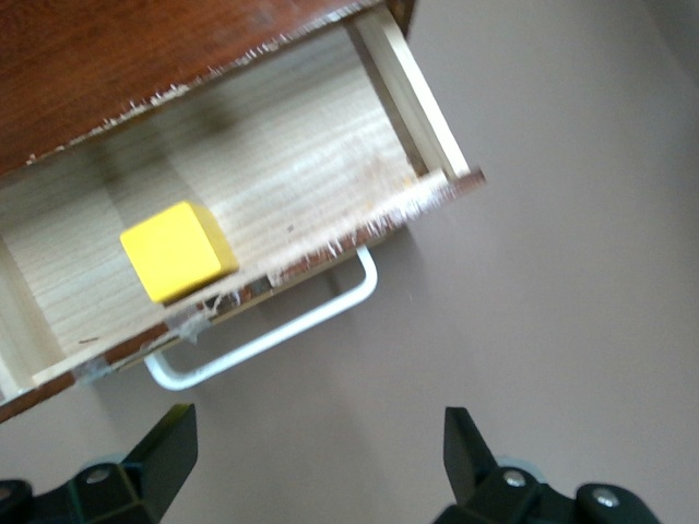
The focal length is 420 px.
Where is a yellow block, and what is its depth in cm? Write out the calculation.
Location: (178, 250)
Endpoints: (137, 271), (220, 230)
Apparent span = √((220 − 137)² + (271 − 230)²) = 93 px
Physical span ≈ 6.0 cm
Depth = focal length × physical span ÷ apparent span = 420 × 6.0 ÷ 93 = 27.1 cm
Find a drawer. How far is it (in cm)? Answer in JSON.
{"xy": [321, 147], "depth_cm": 31.5}
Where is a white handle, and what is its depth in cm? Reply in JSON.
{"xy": [176, 381], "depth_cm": 28.1}
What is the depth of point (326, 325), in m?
0.437
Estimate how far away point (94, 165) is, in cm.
31.1
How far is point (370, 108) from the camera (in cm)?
31.7
